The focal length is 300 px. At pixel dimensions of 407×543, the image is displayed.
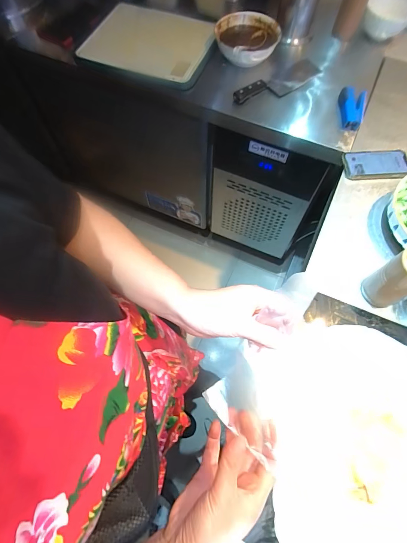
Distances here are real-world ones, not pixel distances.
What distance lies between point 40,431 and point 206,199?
1065mm

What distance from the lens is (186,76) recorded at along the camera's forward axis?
809mm

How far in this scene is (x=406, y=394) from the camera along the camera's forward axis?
50.4cm

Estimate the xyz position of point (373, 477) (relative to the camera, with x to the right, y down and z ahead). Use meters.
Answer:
(0.247, 0.298, 0.435)

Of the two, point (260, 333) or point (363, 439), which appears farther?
point (363, 439)

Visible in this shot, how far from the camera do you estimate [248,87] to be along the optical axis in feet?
2.593

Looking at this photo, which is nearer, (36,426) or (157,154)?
(36,426)

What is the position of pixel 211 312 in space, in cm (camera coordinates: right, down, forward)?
(0.9, 4.4, 32.0)

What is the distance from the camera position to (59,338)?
0.189 meters

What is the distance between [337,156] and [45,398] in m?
0.810

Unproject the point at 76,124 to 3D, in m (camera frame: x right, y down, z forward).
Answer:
(-0.464, -0.535, 1.094)

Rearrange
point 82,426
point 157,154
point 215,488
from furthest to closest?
point 157,154 → point 215,488 → point 82,426

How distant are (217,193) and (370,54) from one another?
62.8 cm

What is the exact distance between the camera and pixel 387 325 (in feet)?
1.766

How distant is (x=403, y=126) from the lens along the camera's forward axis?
0.787 metres

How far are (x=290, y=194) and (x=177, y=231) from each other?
72.2 centimetres

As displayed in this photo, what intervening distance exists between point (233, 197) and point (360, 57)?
0.562 metres

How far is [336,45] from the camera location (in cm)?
95.7

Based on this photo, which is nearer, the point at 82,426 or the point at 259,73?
the point at 82,426

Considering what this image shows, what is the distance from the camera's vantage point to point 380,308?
58.6cm

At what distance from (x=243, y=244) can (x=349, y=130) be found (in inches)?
24.91

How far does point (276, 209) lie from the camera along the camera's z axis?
1.046 meters

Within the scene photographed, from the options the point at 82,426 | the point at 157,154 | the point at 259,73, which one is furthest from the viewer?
the point at 157,154
